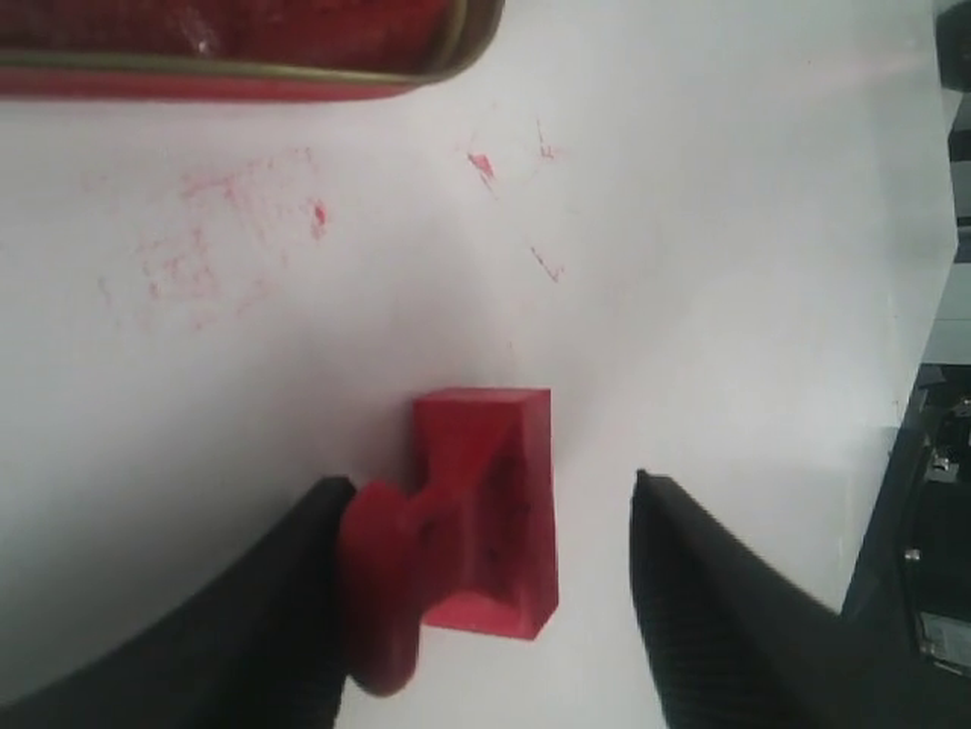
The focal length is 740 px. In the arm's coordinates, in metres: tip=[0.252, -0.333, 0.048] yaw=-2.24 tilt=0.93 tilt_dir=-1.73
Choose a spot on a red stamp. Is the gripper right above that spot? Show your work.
Red stamp: pixel (483, 524)
Spot straight below the gripper: (484, 528)
Error right in the image: about 0.000 m
Error up in the image: about 0.000 m
Image right, in the arm's axes = (cos(yaw), sin(yaw)) = (cos(-2.24), sin(-2.24)) = (-0.620, -0.784)
Image up, in the arm's axes = (-sin(yaw), cos(yaw)) = (0.784, -0.620)
Move = error right * image right + error up * image up = 0.000 * (-0.620, -0.784) + 0.000 * (0.784, -0.620) = (0.000, 0.000) m
Target = tip + move = (0.252, -0.333) + (0.000, 0.000) = (0.252, -0.333) m
Distance to move = sqrt(0.000^2 + 0.000^2) = 0.000 m
Lined up (within 0.02 m)? 0.000 < 0.02, so yes
